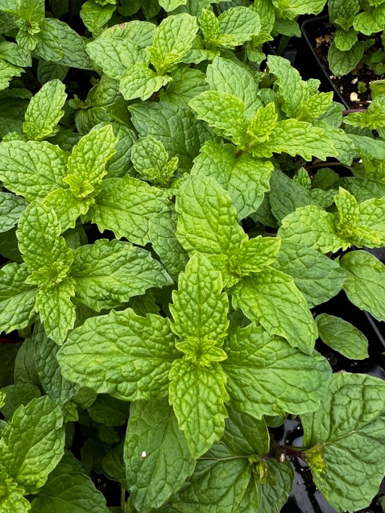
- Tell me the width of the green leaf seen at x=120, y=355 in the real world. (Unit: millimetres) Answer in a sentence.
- The span of the green leaf seen at x=120, y=355 from edge to edge is 36 mm.
